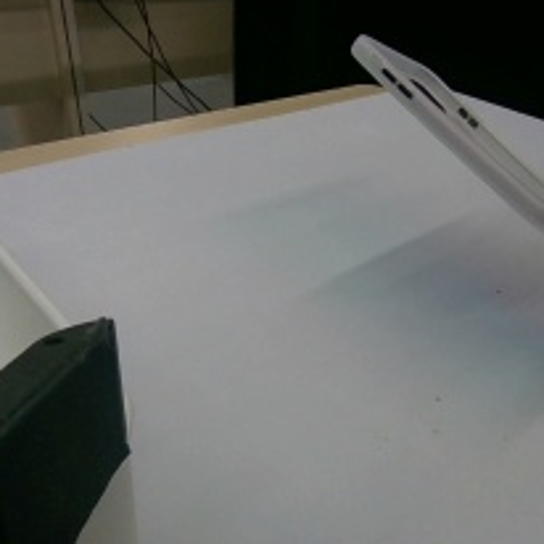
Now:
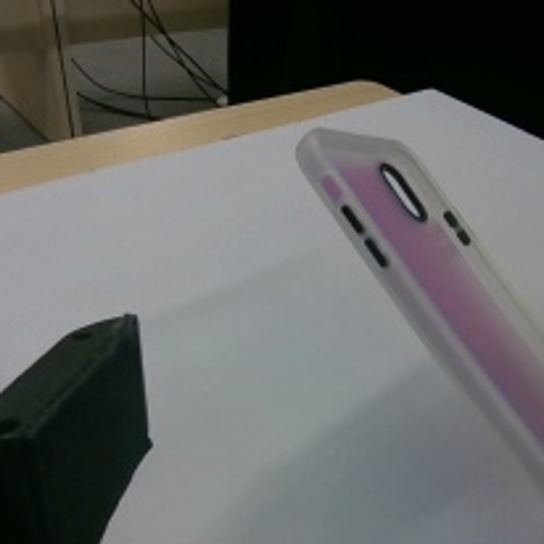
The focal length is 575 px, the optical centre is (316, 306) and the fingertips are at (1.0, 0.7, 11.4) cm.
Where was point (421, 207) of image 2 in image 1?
[441, 106]
